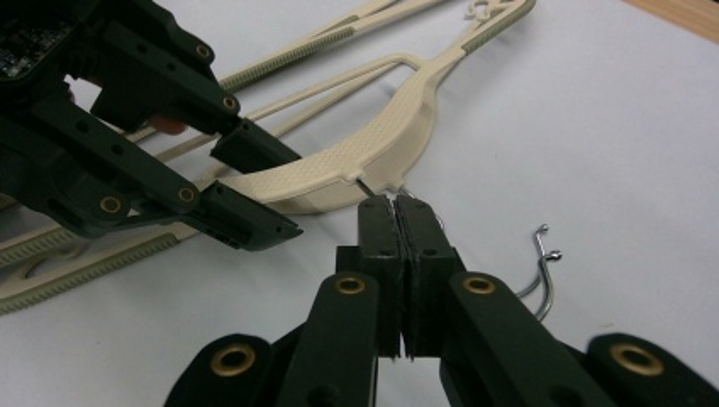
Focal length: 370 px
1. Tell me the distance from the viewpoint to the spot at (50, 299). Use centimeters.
Somewhere near 15.9 centimeters.
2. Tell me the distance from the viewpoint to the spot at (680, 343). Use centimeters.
Somewhere near 14.8 centimeters.
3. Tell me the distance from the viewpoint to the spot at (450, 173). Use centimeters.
Somewhere near 19.4 centimeters.
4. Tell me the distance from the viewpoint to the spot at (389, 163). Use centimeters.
Somewhere near 19.3 centimeters.
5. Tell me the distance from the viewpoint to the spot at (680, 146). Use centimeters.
Somewhere near 20.0 centimeters.
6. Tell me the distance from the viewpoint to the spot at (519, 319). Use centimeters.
Somewhere near 6.1 centimeters.
